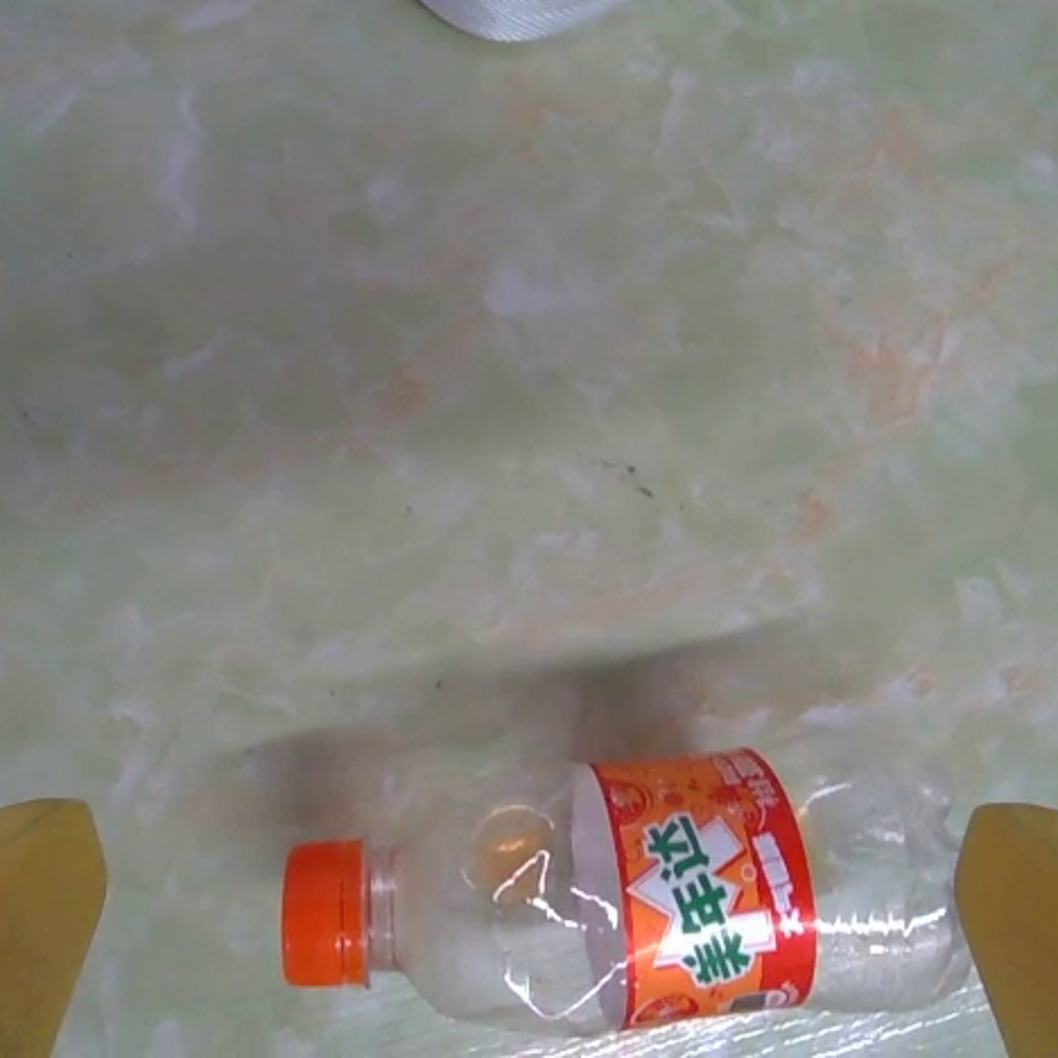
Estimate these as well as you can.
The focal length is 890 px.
Would you mind estimating how wide the orange-label bottle at (722, 934) is, in centimetres? Roughly is fine. Say it as you would aloud. Answer: four centimetres
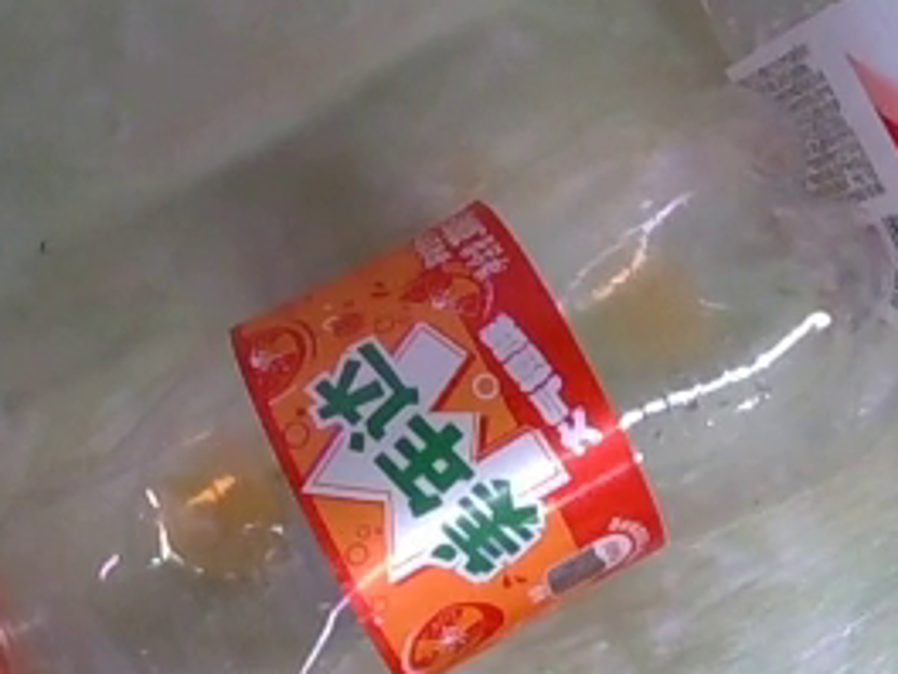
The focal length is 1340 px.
Would you mind estimating how wide the orange label at (433, 410) is, in centimetres? Roughly is fine. Say it as you would aloud. Answer: four centimetres
